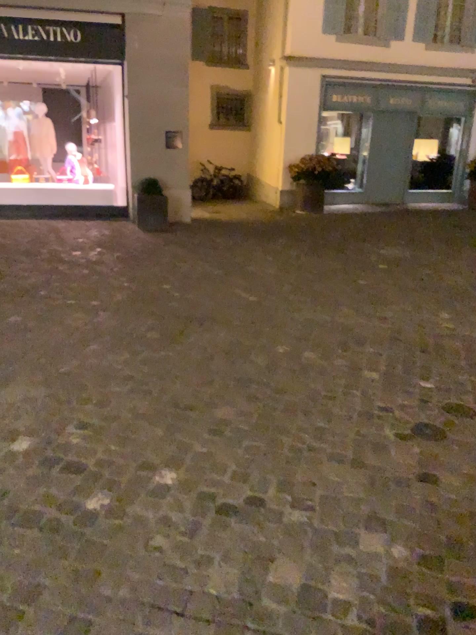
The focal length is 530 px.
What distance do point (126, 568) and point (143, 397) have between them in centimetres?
121

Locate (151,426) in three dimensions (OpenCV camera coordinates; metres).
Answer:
(-0.43, 0.58, 2.66)

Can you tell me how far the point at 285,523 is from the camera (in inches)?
80.1

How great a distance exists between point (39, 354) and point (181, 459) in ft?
5.06

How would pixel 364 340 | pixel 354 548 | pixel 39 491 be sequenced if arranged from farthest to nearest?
pixel 364 340 → pixel 39 491 → pixel 354 548

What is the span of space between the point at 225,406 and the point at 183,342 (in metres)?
0.99

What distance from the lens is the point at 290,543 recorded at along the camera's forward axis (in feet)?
6.37

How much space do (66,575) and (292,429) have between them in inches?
50.0

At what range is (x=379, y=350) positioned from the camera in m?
3.72

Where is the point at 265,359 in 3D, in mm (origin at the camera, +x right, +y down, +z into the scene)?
(188, 326, 3527)

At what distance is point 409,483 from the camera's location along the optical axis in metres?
2.27

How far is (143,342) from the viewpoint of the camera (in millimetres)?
3758

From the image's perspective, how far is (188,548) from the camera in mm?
1917

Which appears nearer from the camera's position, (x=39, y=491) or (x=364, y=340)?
(x=39, y=491)

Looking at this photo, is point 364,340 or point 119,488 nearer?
point 119,488

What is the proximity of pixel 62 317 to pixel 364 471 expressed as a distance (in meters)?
2.78

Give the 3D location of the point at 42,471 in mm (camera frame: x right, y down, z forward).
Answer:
(-842, 695, 2295)

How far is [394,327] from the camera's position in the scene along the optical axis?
4.16 meters

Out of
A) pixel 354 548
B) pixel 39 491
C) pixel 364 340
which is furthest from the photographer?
pixel 364 340

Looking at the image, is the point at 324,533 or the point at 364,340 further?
the point at 364,340

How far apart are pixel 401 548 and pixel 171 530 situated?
2.78ft

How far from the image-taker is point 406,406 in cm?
293

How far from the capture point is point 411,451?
98.6 inches
